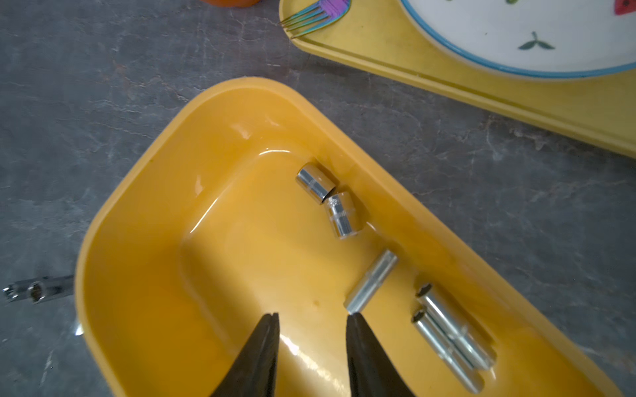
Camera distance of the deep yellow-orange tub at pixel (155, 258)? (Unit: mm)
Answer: 159 millimetres
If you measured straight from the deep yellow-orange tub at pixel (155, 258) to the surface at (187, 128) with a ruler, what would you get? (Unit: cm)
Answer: 9.5 centimetres
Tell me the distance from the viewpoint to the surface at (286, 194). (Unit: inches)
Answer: 6.6 inches
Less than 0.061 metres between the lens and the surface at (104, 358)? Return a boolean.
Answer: False
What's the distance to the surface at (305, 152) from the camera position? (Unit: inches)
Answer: 6.4 inches
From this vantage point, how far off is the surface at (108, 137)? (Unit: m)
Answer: 0.214 metres
